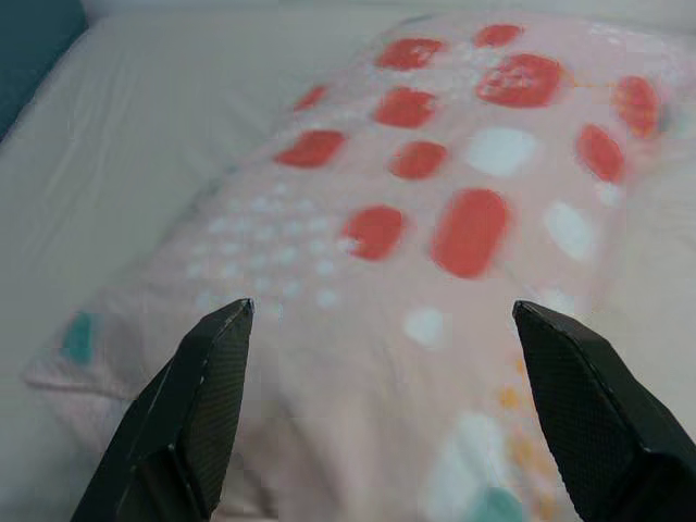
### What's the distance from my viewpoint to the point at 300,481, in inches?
10.6 in

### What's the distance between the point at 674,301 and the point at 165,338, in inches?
18.9 in

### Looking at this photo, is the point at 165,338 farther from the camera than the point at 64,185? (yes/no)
no

